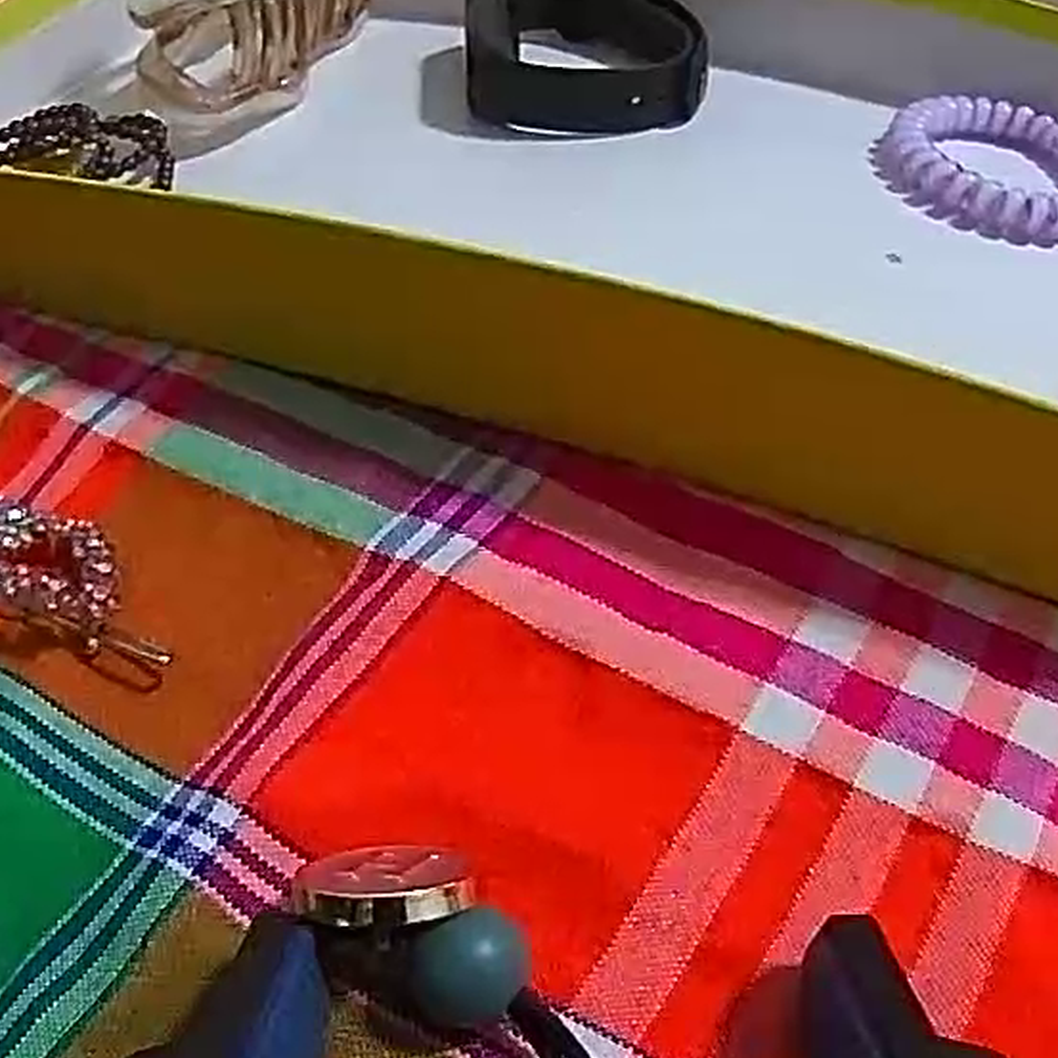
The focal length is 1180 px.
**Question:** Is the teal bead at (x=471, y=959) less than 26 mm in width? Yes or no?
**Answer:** yes

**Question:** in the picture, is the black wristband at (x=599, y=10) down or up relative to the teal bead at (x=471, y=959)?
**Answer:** up

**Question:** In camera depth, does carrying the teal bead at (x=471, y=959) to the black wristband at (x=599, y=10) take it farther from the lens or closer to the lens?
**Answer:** farther

